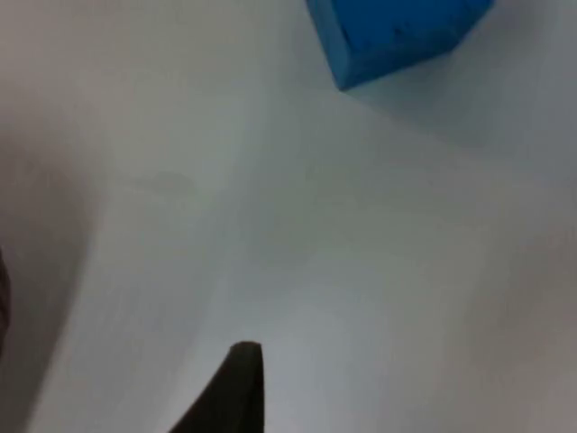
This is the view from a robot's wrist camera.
Query: Guess how far pixel (15, 415) is from the lens. I need it in inches. Tell me briefly.
Result: Pixel (15, 415) lies at roughly 8.7in from the camera.
Query: Going by depth from the camera, is pixel (336, 299) the nearer one relative to the blue cube located at (397, 31)? Reply YES or NO.
Result: NO
Query: Based on this photo, what's the distance between pixel (329, 113) and the blue cube located at (397, 31)? I need it in inches. Tell me briefly.
Result: The direct distance between pixel (329, 113) and the blue cube located at (397, 31) works out to 2.1in.
